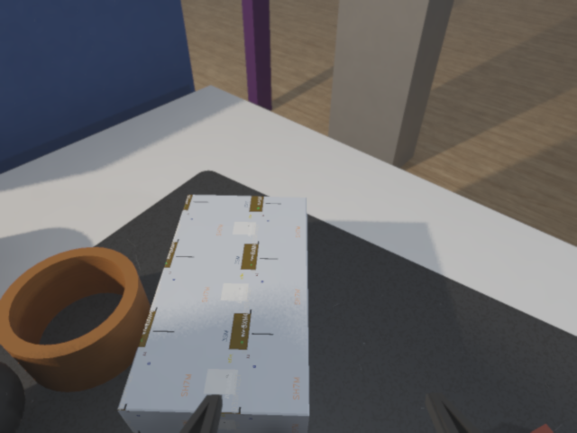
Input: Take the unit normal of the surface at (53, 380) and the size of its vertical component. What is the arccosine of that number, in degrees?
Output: Approx. 90 deg
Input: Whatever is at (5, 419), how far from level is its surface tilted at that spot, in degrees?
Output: Approx. 83 deg
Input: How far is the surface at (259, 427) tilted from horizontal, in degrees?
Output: Approx. 90 deg
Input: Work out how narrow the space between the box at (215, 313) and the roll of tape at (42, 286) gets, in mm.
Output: Approx. 20 mm
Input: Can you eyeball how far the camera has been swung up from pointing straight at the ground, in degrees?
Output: Approx. 47 deg
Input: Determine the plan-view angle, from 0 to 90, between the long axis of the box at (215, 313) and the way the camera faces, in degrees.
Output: Approx. 1 deg
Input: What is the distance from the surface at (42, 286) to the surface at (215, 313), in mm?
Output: Approx. 152 mm
